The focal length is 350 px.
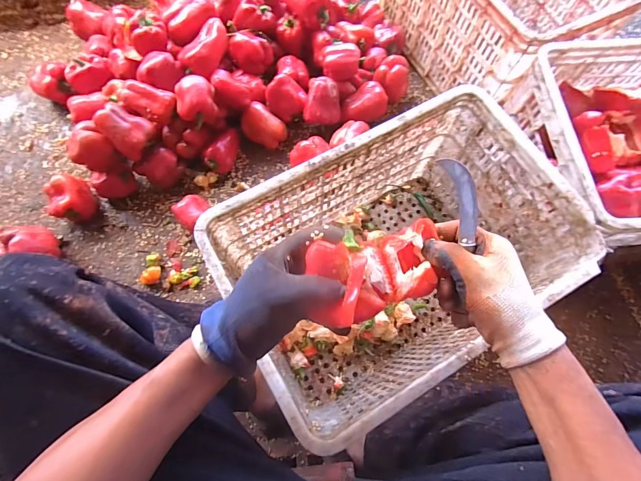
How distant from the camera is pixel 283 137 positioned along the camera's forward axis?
826 millimetres

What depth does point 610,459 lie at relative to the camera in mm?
264

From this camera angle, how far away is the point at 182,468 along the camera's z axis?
35.9cm

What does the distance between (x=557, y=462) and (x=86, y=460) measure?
1.298 feet

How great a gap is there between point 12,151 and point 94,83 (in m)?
0.328

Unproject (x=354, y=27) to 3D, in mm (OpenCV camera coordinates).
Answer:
(87, -543, 880)

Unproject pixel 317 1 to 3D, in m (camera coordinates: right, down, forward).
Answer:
(-0.007, -0.562, 0.811)

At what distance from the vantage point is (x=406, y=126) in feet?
1.815

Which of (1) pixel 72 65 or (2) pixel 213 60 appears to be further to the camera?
(1) pixel 72 65

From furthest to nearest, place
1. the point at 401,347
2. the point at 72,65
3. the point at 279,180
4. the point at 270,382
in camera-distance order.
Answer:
1. the point at 72,65
2. the point at 401,347
3. the point at 279,180
4. the point at 270,382

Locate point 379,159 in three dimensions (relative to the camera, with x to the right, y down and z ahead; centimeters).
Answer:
(10.7, -14.6, 62.4)

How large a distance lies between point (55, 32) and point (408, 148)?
1188 mm

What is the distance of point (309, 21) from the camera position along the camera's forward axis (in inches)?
33.25

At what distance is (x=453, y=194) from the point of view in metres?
0.774

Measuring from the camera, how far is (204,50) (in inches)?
29.08

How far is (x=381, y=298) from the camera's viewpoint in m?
0.356

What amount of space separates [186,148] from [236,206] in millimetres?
371

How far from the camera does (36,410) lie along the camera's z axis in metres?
0.318

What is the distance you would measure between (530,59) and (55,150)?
1.165 m

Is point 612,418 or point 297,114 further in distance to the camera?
point 297,114

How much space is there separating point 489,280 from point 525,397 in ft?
0.366

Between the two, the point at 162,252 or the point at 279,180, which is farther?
the point at 162,252

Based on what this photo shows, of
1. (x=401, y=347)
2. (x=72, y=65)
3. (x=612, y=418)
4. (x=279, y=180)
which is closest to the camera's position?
(x=612, y=418)
